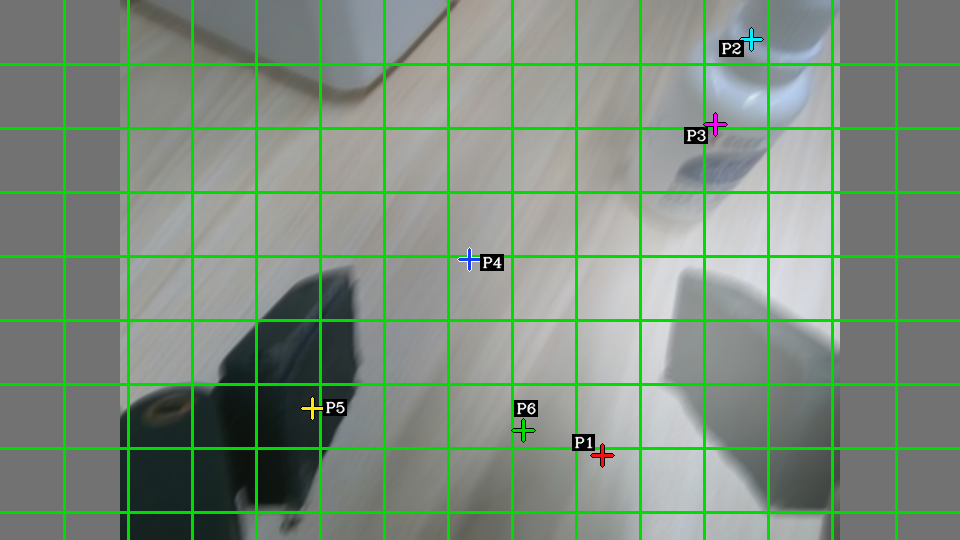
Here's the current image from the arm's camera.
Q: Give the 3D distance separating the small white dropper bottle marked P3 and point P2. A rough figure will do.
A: ~20 millimetres
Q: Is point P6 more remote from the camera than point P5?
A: Yes
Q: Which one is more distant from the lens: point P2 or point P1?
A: Point P1 is deeper.
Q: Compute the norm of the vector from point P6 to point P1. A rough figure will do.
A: About 22 millimetres.
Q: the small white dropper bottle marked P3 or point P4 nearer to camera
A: The small white dropper bottle marked P3 is nearer the lens.
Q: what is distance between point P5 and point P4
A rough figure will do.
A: I get 87 millimetres.
